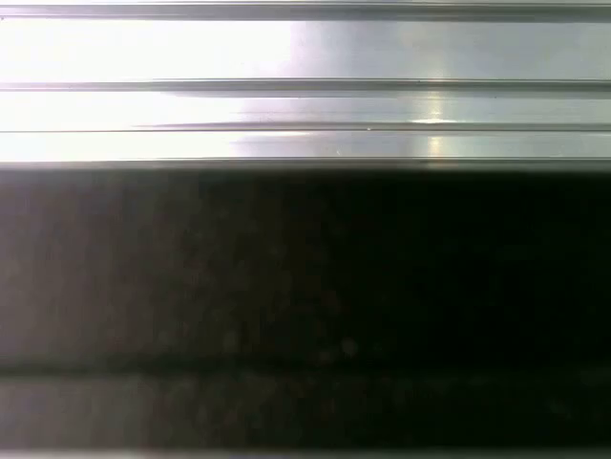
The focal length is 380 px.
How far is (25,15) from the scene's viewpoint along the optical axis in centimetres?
18.6

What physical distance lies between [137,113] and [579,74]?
0.746ft

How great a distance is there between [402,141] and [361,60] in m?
0.045

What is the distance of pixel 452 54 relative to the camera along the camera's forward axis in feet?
0.628

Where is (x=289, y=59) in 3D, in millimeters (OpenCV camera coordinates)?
(-7, -87, 190)

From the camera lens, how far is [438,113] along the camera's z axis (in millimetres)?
194

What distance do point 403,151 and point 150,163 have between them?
5.03 inches

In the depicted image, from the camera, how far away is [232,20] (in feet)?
0.619

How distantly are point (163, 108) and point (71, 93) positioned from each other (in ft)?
0.154

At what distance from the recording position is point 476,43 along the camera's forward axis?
192 mm

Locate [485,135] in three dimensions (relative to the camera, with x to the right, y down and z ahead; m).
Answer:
(0.094, -0.050, 0.194)

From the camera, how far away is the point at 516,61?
19.3 centimetres

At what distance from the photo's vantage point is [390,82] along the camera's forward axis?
0.628ft

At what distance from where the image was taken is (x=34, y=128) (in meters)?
0.189

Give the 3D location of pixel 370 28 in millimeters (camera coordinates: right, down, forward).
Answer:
(34, -104, 190)

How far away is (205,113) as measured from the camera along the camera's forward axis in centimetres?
19.1

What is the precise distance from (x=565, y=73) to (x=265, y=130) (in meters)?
0.158
